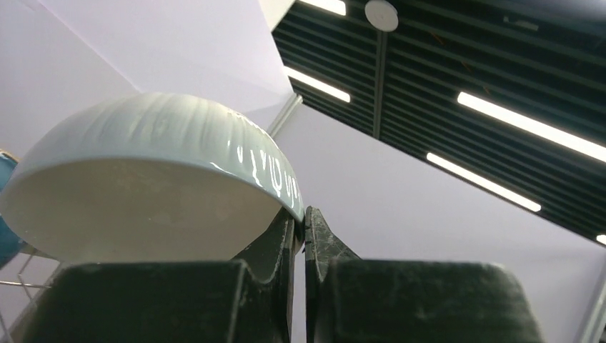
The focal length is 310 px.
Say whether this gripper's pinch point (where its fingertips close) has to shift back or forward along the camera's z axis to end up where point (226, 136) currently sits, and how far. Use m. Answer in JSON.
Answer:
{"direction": "back", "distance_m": 0.042}

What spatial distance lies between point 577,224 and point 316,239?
3779mm

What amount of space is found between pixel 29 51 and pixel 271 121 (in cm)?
68.2

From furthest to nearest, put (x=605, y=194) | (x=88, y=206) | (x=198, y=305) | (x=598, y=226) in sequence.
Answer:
1. (x=598, y=226)
2. (x=605, y=194)
3. (x=88, y=206)
4. (x=198, y=305)

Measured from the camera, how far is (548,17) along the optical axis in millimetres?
1523

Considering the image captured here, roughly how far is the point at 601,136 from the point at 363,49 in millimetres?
1673

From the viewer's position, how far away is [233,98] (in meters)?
0.828

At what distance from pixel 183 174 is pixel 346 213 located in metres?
0.790

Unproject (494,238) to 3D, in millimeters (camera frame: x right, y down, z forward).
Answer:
(533, 179, 849)

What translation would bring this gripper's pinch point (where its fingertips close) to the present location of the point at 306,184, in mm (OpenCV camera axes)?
(13, 18, 842)

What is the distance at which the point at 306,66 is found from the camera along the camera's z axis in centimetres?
304.8

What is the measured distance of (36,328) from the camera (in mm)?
31

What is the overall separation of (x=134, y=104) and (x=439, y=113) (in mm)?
2791

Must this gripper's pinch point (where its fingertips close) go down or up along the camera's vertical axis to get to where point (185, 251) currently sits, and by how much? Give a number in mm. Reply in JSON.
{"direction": "down", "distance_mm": 29}

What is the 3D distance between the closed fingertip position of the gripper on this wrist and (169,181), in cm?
8.3

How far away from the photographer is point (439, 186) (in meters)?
0.924

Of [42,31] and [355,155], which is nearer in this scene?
[42,31]

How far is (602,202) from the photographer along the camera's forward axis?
95.99 inches

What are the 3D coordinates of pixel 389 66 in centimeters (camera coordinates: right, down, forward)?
(68.5, -84.0, 242.0)

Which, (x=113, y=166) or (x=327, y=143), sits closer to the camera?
(x=113, y=166)

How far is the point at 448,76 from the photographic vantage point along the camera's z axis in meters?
2.209

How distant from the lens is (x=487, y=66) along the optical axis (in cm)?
191.8

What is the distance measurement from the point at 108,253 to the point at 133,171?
0.046 m

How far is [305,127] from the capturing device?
1.065m

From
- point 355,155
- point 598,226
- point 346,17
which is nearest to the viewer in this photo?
point 355,155

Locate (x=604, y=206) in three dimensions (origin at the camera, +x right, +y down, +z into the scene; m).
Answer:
(2.438, 0.263, 2.473)

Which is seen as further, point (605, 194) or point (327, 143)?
point (605, 194)
